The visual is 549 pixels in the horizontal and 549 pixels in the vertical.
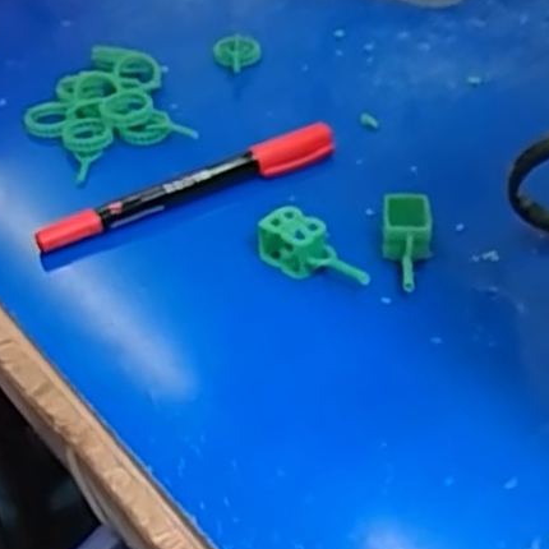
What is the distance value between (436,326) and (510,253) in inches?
2.15

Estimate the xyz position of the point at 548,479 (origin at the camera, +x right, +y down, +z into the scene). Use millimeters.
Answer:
(85, 64, 280)

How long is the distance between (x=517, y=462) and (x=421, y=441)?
3.0 centimetres

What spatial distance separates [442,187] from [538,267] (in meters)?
0.06

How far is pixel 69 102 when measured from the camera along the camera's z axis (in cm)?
43.9

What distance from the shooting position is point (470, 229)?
14.77 inches

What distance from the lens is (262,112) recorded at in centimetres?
45.6

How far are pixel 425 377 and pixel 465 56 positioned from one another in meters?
0.23

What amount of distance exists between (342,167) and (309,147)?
0.69 inches

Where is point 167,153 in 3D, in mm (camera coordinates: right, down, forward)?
(-49, -55, 426)

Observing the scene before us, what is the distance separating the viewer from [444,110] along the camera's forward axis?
1.447ft

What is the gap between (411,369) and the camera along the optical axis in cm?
31.6

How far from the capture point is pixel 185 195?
0.39 meters

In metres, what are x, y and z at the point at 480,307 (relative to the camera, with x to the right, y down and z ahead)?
(0.077, 0.012, 0.338)

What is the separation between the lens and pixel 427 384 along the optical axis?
311 mm

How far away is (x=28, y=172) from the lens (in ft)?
1.55

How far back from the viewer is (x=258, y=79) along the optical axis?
18.68 inches
